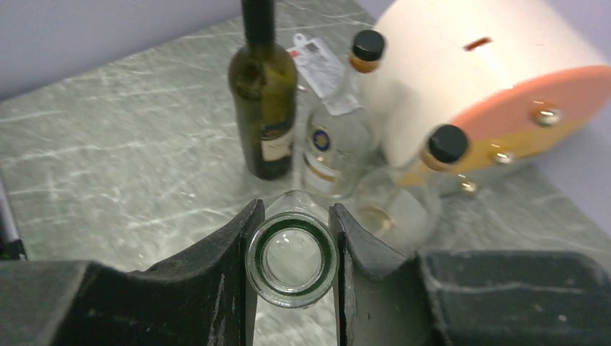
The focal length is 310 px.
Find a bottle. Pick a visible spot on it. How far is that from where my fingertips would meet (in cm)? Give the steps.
Where the fingertips would meet: at (299, 210), depth ≈ 14.9 cm
Bottle: at (261, 75), depth ≈ 30.0 cm
Forward = object depth − fingertip depth = 30.0 − 14.9 = 15.1 cm
Right of the fingertips ≈ -4.2 cm
Down from the fingertips ≈ -11.1 cm
Total distance = √(forward² + right² + down²) = √(15.1² + (-4.2)² + (-11.1)²) = 19.2 cm
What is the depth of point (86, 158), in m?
0.465
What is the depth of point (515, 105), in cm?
27.8
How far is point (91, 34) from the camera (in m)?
0.521
